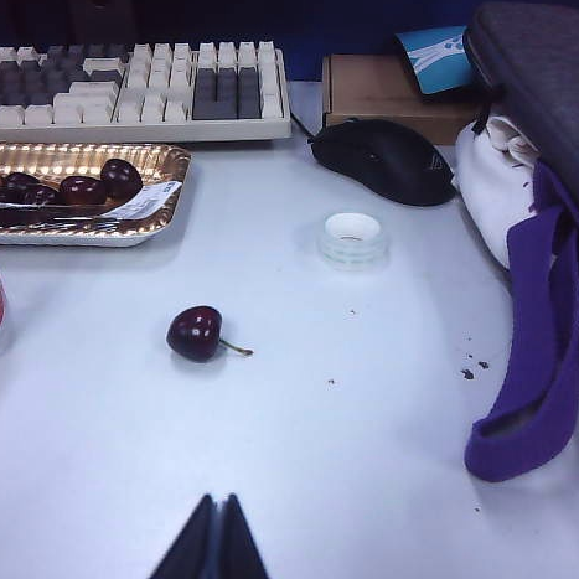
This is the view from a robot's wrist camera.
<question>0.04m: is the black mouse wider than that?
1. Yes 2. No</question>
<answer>1</answer>
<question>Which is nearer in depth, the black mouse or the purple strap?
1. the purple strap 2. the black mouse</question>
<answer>1</answer>
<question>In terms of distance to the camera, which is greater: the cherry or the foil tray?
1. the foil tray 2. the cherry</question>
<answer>1</answer>
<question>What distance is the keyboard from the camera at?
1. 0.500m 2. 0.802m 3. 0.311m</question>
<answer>1</answer>
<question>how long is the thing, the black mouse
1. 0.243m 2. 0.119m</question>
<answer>2</answer>
